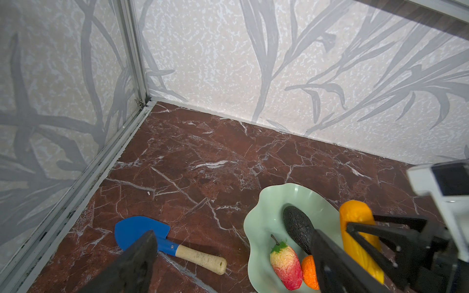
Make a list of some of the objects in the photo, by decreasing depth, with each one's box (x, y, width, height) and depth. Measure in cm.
green scalloped plate: [244, 183, 99, 110], 34.8 cm
dark green avocado: [283, 206, 31, 49], 32.7 cm
blue trowel: [115, 216, 112, 59], 30.1 cm
red strawberry: [270, 235, 33, 56], 28.0 cm

